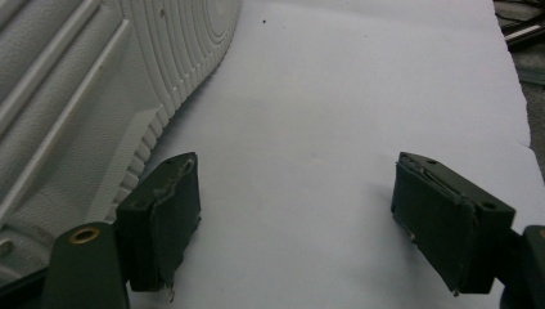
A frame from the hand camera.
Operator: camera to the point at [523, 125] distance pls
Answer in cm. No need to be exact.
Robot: The camera is 13 centimetres from the point at [523, 125].
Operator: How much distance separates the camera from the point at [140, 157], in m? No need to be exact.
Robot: It's 0.10 metres away.
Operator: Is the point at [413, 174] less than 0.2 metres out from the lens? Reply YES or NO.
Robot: YES
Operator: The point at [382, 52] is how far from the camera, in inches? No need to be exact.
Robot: The depth is 6 inches.
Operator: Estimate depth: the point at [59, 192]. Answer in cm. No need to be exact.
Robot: Estimated at 7 centimetres.
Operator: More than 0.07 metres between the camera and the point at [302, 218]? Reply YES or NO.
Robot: YES
